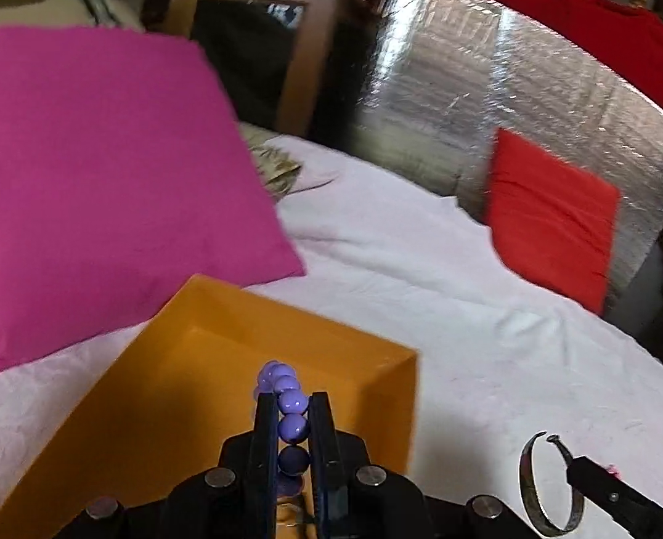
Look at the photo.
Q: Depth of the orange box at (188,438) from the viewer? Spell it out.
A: Twenty-four centimetres.
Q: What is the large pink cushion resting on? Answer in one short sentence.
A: The pink cushion is resting on a white cloth.
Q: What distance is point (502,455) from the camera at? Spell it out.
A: Thirty-one centimetres.
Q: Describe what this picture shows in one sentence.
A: A black gripper holds a string of purple beads over an open box on a white cloth, with cushions and a metallic bracelet nearby.
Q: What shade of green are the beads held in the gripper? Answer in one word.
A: Purple
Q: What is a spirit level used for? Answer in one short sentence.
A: It is used to check whether a surface is level or upright.
